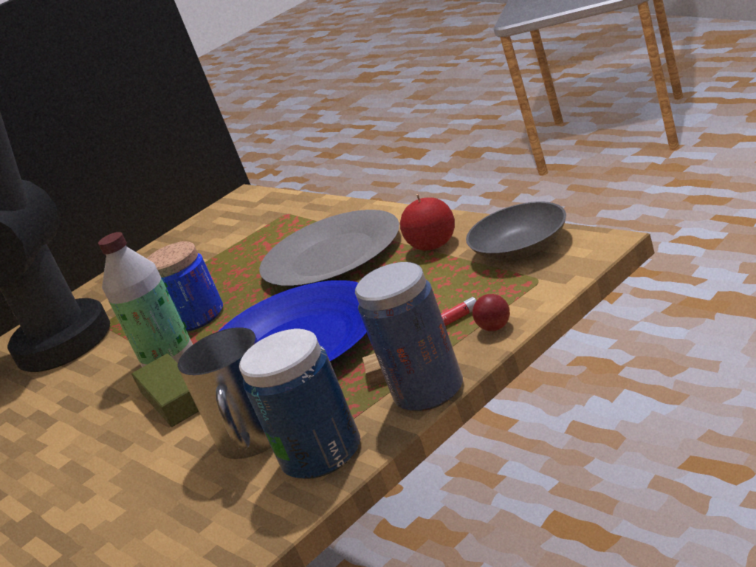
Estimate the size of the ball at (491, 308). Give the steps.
Actual size ≈ 3.9 cm
Endpoints: (491, 294), (491, 331)
Apparent size = 331 − 294 = 37 px
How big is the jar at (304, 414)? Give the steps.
Actual size ≈ 14.1 cm
Endpoints: (270, 335), (329, 473)
Apparent size = √((329 − 270)² + (473 − 335)²) = 150 px
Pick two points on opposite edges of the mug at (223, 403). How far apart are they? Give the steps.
Actual size ≈ 13.0 cm
Endpoints: (215, 332), (230, 458)
Apparent size = √((230 − 215)² + (458 − 332)²) = 127 px
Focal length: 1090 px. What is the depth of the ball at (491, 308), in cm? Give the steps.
Distance from the camera = focal length × actual size ÷ apparent size = 1090 × 3.9 ÷ 37 = 114.9 cm
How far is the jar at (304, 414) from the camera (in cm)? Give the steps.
Distance from the camera = focal length × actual size ÷ apparent size = 1090 × 14.1 ÷ 150 = 102.5 cm
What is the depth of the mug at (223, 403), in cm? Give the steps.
Distance from the camera = focal length × actual size ÷ apparent size = 1090 × 13.0 ÷ 127 = 111.6 cm
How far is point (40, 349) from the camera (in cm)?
143.1
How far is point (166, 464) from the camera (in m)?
1.144
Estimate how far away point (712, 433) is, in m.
1.966
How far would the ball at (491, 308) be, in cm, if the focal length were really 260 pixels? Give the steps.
Distance from the camera = focal length × actual size ÷ apparent size = 260 × 3.9 ÷ 37 = 27.4 cm
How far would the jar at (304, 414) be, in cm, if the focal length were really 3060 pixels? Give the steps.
Distance from the camera = focal length × actual size ÷ apparent size = 3060 × 14.1 ÷ 150 = 287.6 cm
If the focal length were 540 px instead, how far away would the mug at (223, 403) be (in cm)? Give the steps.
Distance from the camera = focal length × actual size ÷ apparent size = 540 × 13.0 ÷ 127 = 55.3 cm
